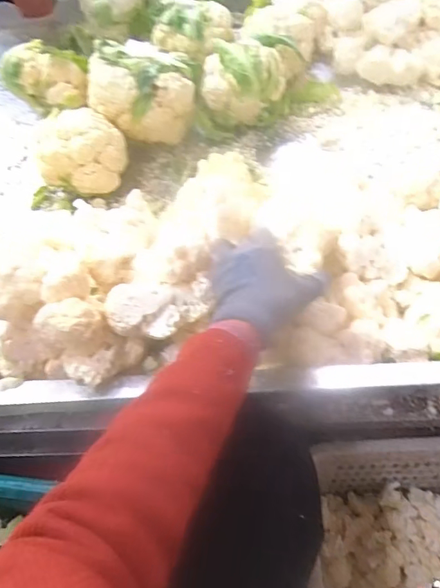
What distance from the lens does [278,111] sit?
0.89m

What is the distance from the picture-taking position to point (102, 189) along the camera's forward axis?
2.534 feet

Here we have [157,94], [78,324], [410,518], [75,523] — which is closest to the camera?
[75,523]

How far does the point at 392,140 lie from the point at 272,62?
251 millimetres

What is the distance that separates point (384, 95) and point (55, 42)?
746 millimetres

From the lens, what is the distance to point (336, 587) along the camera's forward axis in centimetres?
66.1

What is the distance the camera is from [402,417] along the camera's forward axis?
20.99 inches

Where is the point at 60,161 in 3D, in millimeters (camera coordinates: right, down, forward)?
(-248, -204, 729)

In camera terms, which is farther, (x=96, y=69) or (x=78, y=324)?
(x=96, y=69)

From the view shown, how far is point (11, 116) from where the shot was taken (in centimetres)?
97.9

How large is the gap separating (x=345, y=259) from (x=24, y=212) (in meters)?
0.56

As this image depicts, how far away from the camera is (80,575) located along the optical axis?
9.41 inches

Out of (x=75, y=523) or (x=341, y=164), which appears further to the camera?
(x=341, y=164)

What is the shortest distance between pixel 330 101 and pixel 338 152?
0.549 ft

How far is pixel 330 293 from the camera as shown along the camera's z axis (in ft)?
1.84

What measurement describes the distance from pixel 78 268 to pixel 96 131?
1.088 feet

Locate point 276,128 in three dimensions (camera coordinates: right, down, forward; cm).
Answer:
(10.9, -31.4, 89.1)

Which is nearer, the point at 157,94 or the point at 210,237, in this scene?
the point at 210,237

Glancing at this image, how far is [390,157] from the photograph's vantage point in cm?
80.1

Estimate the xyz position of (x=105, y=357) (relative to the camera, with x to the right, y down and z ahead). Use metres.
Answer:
(-0.125, 0.070, 0.504)

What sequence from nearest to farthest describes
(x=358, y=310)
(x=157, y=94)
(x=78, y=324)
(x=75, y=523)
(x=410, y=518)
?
(x=75, y=523), (x=78, y=324), (x=358, y=310), (x=410, y=518), (x=157, y=94)

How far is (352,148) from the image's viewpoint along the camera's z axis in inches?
32.71

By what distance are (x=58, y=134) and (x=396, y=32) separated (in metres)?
0.71
